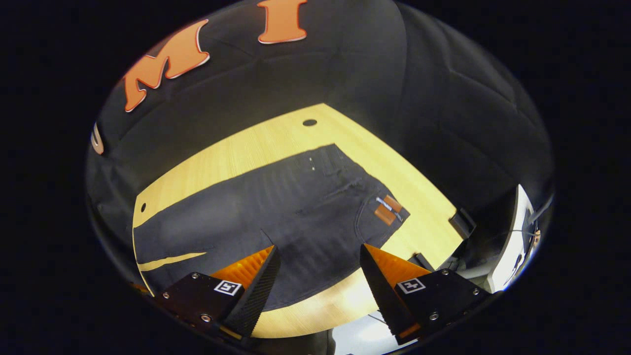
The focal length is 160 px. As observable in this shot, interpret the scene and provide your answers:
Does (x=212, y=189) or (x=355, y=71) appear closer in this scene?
(x=212, y=189)

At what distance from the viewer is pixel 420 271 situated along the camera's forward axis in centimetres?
7.4

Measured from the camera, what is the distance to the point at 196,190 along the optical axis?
0.41 m

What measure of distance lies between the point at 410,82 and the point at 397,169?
0.46m

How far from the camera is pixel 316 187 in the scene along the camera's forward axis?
35.1cm

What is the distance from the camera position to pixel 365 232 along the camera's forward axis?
264 mm

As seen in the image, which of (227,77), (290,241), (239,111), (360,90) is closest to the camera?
(290,241)

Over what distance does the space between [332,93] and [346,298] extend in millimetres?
783

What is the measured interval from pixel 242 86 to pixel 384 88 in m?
0.59

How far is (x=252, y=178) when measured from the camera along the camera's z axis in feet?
1.29

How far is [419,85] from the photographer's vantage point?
0.41 m

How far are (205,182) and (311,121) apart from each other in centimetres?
46.7

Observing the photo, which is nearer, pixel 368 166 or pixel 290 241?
pixel 290 241

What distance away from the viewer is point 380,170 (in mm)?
377

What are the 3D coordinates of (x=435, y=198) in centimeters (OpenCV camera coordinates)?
(29.0, 4.8, 30.4)

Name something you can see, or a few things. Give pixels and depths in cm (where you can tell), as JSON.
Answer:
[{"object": "jeans", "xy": [276, 207], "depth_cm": 32.7}, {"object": "table", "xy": [256, 143], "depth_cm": 52.7}, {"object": "white panel", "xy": [512, 241]}]

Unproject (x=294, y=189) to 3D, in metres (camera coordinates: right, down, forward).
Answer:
(-0.051, 0.020, 0.354)

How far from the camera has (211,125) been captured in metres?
0.46
